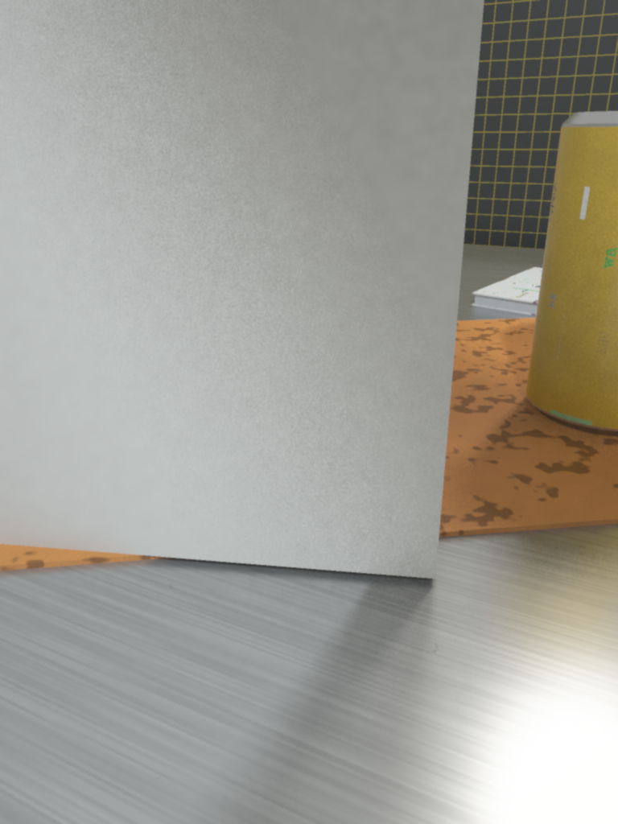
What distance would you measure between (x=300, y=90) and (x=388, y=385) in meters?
0.070

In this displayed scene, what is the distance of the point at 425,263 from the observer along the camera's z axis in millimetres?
151

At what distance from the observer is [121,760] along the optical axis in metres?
0.135

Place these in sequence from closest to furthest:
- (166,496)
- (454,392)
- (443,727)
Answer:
(443,727), (166,496), (454,392)

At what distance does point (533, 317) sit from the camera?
1.458 feet

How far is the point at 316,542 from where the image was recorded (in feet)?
0.611

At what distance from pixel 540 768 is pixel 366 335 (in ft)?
0.330

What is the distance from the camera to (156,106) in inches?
5.74

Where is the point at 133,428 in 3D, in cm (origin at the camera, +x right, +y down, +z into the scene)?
(-4.8, 0.5, 18.0)

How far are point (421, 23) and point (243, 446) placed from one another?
0.350ft

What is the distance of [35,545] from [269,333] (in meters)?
0.103

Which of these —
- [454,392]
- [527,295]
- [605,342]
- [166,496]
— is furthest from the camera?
[527,295]

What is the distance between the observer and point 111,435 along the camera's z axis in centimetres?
18.2

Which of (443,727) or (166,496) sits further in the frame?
(166,496)

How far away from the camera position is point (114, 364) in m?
0.173

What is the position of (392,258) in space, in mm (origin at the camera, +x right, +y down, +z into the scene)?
(19, -36, 152)

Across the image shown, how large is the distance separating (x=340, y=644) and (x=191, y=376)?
0.256ft

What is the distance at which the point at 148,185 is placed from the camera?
153mm

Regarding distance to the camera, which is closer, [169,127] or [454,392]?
[169,127]

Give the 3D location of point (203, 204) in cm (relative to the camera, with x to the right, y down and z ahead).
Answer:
(-2.5, -4.8, 15.3)

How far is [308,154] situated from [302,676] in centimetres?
12.0

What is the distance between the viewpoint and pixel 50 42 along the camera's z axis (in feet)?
0.471
